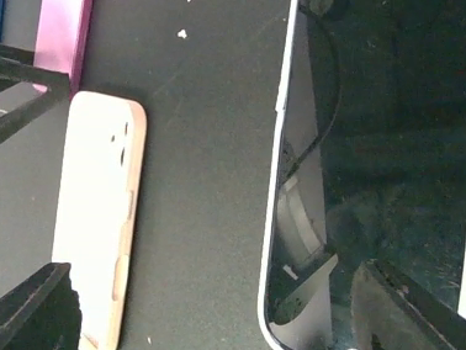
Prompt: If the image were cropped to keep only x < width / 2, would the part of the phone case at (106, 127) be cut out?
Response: no

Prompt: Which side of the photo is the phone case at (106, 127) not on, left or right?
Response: right

